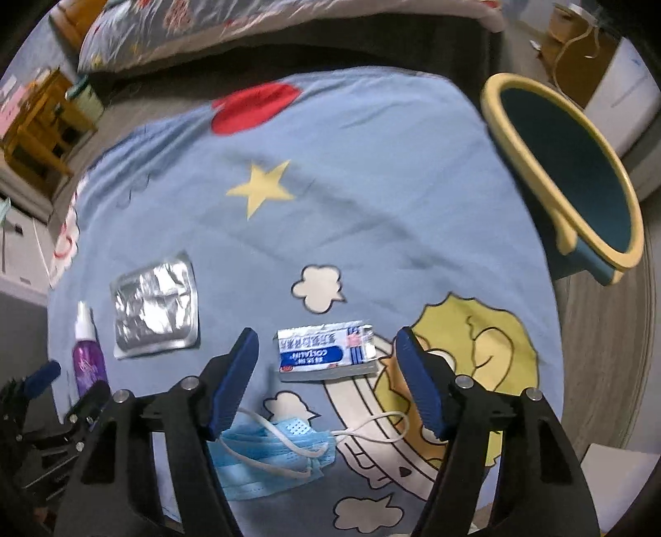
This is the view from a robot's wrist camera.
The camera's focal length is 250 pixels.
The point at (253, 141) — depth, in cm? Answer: 19.5 centimeters
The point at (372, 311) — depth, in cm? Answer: 14.8 centimeters
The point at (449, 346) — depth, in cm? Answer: 13.6 centimeters
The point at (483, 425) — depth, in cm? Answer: 5.3 centimeters
